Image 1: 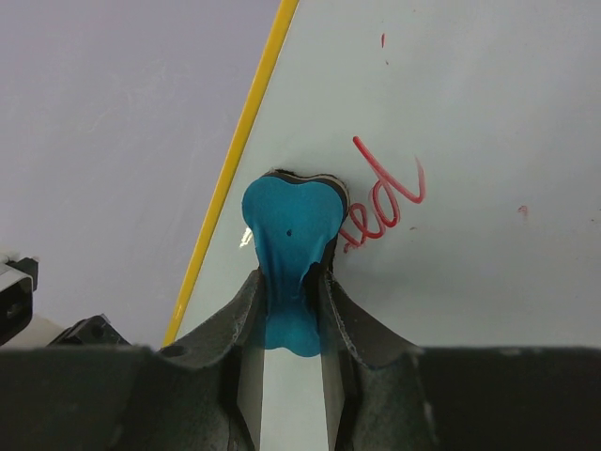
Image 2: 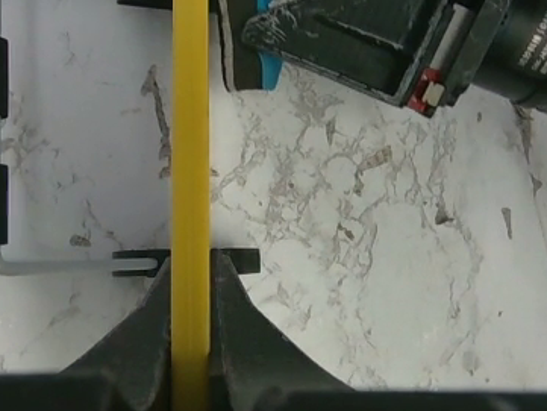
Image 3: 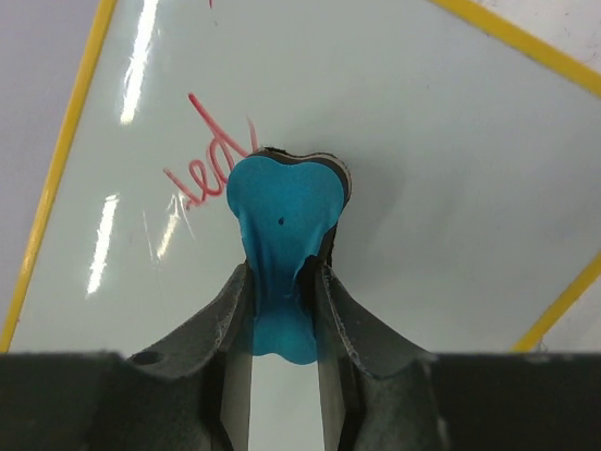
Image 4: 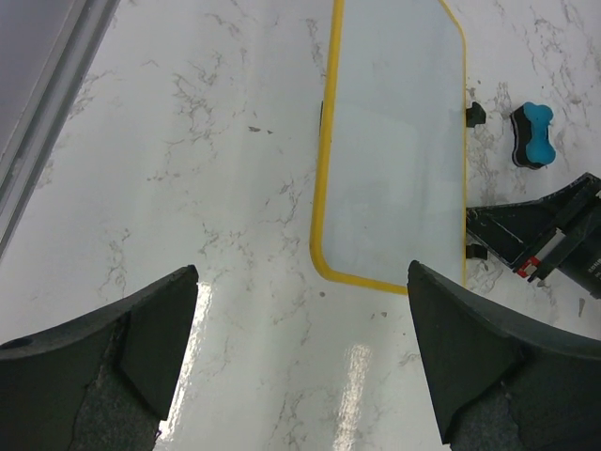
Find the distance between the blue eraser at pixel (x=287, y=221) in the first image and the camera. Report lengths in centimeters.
13.1
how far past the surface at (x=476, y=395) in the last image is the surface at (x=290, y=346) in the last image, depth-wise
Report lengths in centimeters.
25.0
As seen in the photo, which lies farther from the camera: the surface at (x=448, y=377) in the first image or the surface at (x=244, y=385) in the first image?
surface at (x=244, y=385) in the first image
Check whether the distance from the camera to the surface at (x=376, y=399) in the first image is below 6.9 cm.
yep
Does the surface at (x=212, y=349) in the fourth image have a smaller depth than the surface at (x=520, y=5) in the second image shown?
nope
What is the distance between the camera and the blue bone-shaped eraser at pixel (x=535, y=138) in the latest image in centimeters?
40.0
